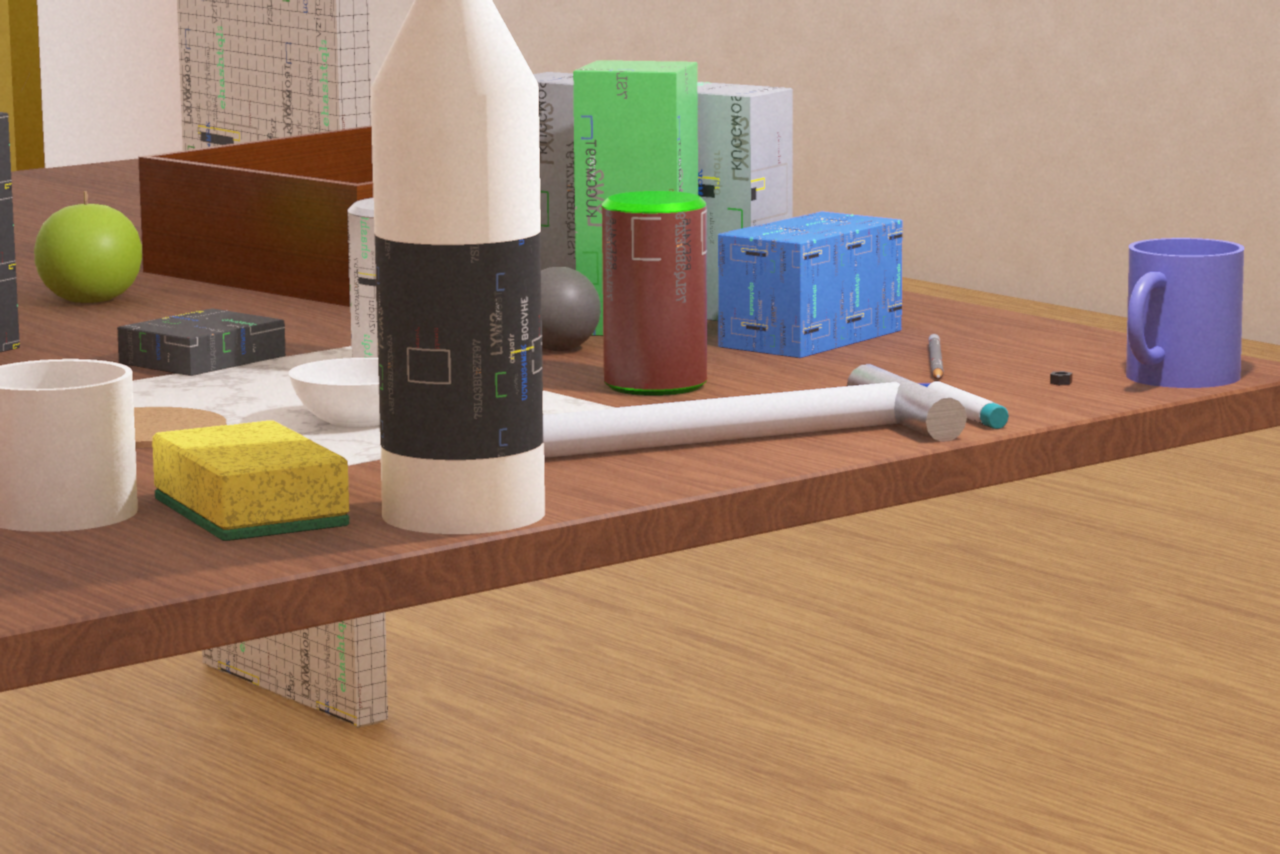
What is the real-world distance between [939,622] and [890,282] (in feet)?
5.519

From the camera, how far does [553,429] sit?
1.953m

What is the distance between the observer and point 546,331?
7.417 feet

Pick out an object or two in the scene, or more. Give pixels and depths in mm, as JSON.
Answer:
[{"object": "sponge", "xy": [250, 480], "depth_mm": 1781}, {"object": "nut", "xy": [1061, 378], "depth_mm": 2156}]

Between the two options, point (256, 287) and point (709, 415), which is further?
point (256, 287)

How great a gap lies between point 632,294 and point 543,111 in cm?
35.5

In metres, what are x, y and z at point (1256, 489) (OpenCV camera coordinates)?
(0.838, 0.085, 4.606)

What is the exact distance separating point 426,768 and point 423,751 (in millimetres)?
57

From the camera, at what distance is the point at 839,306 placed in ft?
7.484

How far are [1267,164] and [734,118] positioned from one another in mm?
3376

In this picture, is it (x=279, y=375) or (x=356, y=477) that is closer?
(x=356, y=477)

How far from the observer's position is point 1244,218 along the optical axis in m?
5.631

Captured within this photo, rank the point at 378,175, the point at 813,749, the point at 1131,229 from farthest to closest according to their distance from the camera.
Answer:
the point at 1131,229 → the point at 813,749 → the point at 378,175

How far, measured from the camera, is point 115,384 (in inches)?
71.31

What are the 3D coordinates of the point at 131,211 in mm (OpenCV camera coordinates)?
(-439, -186, 2924)

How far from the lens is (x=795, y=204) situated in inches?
255.91

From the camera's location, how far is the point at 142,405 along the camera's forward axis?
2.122 metres

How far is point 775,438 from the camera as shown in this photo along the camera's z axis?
6.606ft
